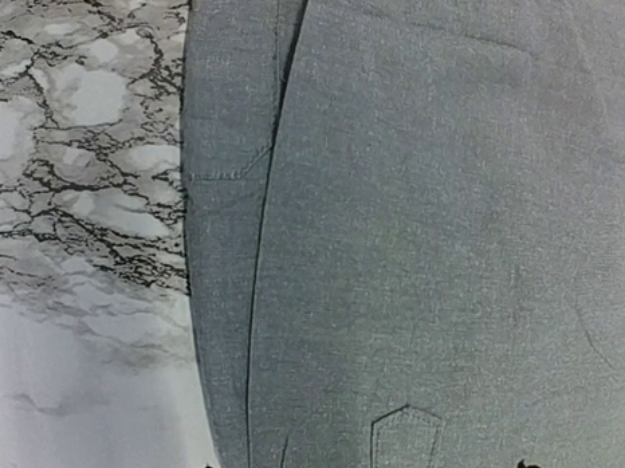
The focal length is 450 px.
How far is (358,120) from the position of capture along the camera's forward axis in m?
0.17

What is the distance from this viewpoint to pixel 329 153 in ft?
0.54

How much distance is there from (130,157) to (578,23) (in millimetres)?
243

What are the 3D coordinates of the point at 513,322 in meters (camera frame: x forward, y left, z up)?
(0.183, -0.088, -0.039)

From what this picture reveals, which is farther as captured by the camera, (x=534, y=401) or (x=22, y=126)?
(x=534, y=401)

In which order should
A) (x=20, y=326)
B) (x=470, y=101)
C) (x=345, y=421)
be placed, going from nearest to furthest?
(x=20, y=326) → (x=345, y=421) → (x=470, y=101)

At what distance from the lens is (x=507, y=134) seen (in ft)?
0.61

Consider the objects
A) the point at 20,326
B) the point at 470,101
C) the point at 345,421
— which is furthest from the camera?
the point at 470,101

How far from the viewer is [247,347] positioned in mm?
153

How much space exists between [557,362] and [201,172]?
0.18m

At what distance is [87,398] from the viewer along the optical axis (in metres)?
0.14

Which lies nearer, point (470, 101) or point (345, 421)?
point (345, 421)

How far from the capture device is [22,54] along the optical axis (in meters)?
0.14

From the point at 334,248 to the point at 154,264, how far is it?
0.06 meters

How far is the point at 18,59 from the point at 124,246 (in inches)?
3.23

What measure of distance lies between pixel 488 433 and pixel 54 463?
0.18m

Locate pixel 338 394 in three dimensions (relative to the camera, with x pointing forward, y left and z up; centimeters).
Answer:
(16.2, -0.9, -6.0)

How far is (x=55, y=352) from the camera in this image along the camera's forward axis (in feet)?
0.44

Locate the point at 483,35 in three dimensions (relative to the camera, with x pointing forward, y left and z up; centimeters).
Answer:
(18.8, -7.8, 9.5)

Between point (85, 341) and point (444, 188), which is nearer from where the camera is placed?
point (85, 341)

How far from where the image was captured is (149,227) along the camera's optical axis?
14.7cm

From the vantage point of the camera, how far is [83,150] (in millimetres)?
141

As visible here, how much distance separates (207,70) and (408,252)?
0.10 metres
